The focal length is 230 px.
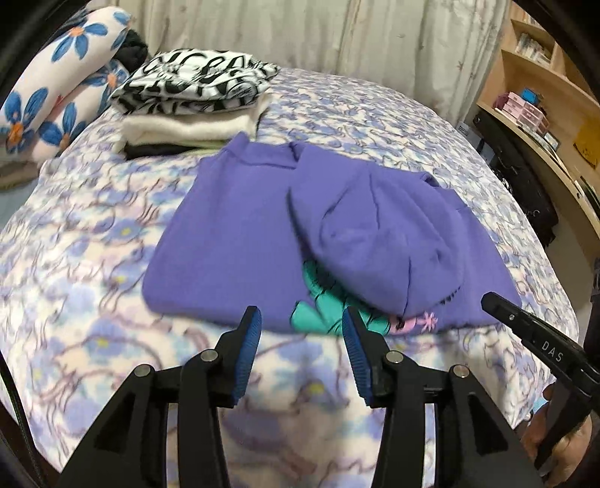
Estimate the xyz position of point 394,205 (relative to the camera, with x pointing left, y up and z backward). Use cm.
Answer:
(-12.6, 6.5, -28.1)

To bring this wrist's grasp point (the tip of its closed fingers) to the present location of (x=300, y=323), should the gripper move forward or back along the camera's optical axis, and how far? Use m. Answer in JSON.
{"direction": "forward", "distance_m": 0.059}

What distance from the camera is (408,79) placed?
1.02 meters

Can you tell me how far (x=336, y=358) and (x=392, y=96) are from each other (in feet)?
3.85

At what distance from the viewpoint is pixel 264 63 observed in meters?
0.39

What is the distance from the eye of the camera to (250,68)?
35.7 cm

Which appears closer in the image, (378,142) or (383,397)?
(383,397)

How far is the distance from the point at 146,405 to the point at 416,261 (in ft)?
0.71

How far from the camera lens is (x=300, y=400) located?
155 millimetres

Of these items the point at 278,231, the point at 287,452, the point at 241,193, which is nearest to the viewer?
the point at 287,452

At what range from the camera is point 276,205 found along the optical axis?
26.1 cm

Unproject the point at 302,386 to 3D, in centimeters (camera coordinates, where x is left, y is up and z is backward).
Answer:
(-0.3, -10.6, -16.5)

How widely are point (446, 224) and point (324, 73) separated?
127.7 cm

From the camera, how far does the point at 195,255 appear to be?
20.6 cm

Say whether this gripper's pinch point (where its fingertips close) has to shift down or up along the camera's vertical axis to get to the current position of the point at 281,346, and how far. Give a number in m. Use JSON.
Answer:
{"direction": "down", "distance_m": 0.044}

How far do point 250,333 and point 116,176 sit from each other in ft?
1.24

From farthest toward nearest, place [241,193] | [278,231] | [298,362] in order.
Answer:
[241,193], [278,231], [298,362]

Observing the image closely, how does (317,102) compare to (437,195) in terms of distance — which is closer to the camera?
(437,195)

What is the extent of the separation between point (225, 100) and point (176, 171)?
0.483ft

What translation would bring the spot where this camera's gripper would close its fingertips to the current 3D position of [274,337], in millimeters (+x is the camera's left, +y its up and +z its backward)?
(21, -38, -64)

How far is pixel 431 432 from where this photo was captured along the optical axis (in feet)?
0.45

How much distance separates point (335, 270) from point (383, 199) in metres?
0.15

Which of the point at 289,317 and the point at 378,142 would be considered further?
the point at 378,142

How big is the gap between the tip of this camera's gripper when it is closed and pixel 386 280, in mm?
90

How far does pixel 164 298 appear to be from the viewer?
0.17m

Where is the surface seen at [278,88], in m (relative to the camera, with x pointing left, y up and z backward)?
(0.067, 0.540, -0.606)

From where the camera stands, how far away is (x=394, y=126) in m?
0.60
